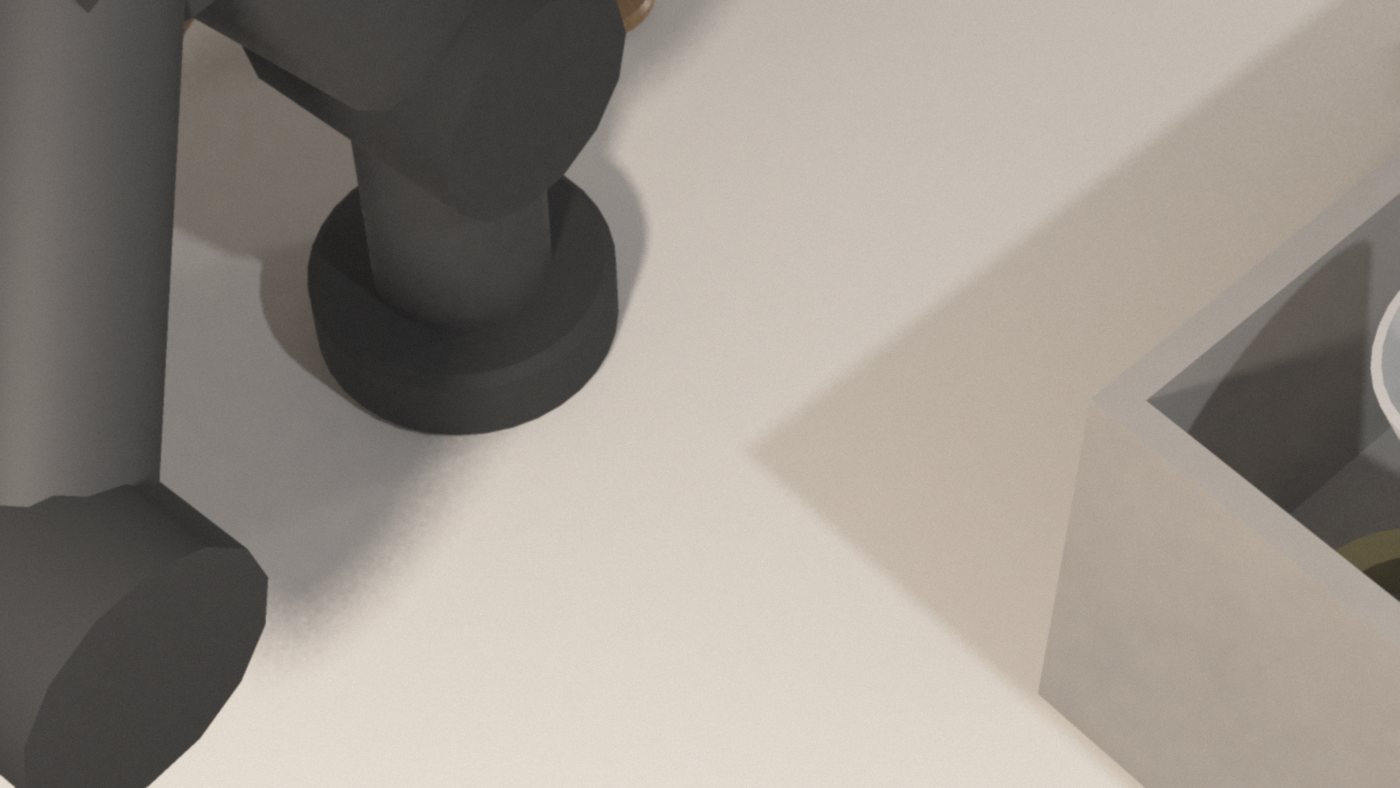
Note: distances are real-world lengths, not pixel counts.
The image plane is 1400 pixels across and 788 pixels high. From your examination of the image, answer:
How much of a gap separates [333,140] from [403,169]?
7.80 inches

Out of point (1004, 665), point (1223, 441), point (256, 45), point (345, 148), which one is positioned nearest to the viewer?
point (256, 45)

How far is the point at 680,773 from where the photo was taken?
0.935 meters

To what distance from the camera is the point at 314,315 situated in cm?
101.3

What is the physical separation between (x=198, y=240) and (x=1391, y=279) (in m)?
0.446

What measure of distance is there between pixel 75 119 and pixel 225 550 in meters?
0.116

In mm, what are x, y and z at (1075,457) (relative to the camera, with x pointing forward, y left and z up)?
(1009, -135, -23)

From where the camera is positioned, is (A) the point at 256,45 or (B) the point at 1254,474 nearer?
(A) the point at 256,45

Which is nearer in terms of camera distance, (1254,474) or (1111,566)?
(1111,566)

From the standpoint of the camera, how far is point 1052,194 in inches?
42.56

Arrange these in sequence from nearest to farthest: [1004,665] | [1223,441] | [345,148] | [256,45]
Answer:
[256,45] → [1223,441] → [1004,665] → [345,148]

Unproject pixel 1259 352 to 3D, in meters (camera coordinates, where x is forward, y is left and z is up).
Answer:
(0.858, -0.171, 0.013)

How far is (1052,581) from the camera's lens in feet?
3.208

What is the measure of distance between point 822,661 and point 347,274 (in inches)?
8.79

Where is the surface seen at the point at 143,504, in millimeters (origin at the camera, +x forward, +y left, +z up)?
(724, 143, -28)

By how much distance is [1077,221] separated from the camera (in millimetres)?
1073

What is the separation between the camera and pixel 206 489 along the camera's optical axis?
39.50 inches

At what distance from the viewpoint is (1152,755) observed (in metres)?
0.913

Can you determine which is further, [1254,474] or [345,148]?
[345,148]

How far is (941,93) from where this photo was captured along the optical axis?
111.2 cm

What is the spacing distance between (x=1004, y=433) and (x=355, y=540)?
0.236 metres

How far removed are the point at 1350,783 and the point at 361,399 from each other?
0.383m

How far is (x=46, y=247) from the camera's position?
2.322 ft
